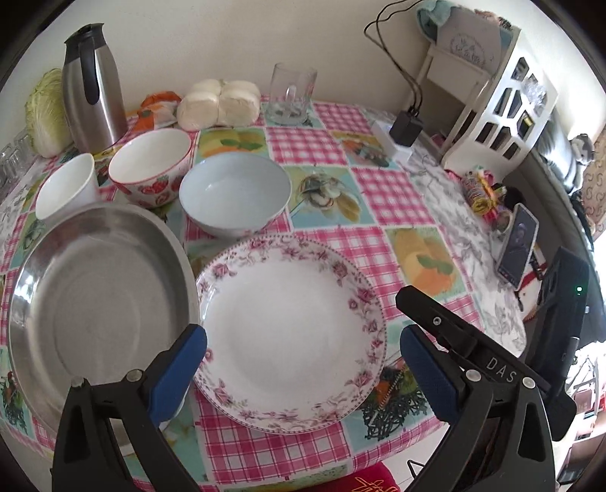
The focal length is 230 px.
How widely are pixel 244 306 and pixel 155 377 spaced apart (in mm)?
147

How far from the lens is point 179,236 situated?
236 millimetres

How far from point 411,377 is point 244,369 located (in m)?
0.172

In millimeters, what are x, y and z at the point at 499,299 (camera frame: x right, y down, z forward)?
(340, 68, 290)

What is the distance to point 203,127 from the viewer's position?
0.334 metres

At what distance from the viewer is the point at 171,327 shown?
0.540 ft

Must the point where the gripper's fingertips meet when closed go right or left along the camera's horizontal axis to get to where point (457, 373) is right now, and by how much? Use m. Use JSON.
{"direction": "right", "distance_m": 0.058}

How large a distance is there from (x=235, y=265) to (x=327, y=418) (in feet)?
0.525

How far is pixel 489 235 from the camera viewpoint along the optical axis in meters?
0.382

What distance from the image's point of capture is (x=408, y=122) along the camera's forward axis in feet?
1.113

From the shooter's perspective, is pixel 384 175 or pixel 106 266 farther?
pixel 384 175

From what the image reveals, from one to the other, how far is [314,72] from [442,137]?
21.55 inches

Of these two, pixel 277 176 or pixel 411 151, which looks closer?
pixel 277 176

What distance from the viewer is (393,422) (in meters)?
0.176

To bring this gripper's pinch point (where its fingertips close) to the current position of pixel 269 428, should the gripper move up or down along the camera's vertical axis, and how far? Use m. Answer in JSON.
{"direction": "down", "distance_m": 0.092}

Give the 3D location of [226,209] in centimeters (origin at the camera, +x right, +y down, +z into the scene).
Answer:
(-8.0, -5.4, 23.4)

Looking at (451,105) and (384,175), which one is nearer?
(384,175)

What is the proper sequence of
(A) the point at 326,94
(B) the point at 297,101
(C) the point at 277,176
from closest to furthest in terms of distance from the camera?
(C) the point at 277,176
(B) the point at 297,101
(A) the point at 326,94

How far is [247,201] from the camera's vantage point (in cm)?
24.4

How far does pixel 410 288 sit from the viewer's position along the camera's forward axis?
147 millimetres

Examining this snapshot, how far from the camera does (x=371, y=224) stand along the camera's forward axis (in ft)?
0.980

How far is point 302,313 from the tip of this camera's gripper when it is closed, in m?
0.089

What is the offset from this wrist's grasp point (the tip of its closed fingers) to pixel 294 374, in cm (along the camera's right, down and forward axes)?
(-0.6, 6.6, 5.7)

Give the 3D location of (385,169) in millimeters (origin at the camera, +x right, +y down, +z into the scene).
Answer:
(149, -164, 375)

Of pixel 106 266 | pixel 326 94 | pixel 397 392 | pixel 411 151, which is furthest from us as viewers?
pixel 326 94

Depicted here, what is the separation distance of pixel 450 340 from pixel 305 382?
129 mm

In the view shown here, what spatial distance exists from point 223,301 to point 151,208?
0.158 meters
